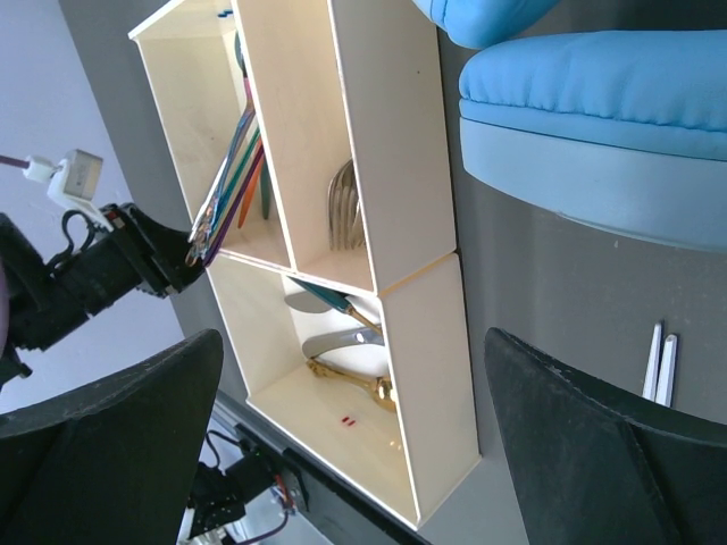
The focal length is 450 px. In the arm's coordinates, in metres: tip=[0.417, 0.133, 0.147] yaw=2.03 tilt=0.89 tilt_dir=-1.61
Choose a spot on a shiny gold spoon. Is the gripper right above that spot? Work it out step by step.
Shiny gold spoon: pixel (379, 386)
Spot straight below the gripper: (539, 234)
Gap right in the picture ≈ -0.099 m
Gap up in the picture ≈ -0.165 m
Picture right, in the arm's axes = (cos(yaw), sin(yaw)) = (cos(2.03), sin(2.03)) = (-0.443, 0.896)
Picture up, in the arm's axes = (-sin(yaw), cos(yaw)) = (-0.896, -0.443)
Move = gap right × picture right + gap up × picture up = -0.099 × (-0.443, 0.896) + (-0.165) × (-0.896, -0.443) = (0.192, -0.016) m
New position = tip + move = (0.417, 0.133) + (0.192, -0.016) = (0.609, 0.117) m
Distance to move = √(0.192² + (-0.016)²) = 0.193 m
Lined up (within 0.02 m)? 0.193 ≥ 0.02, so no
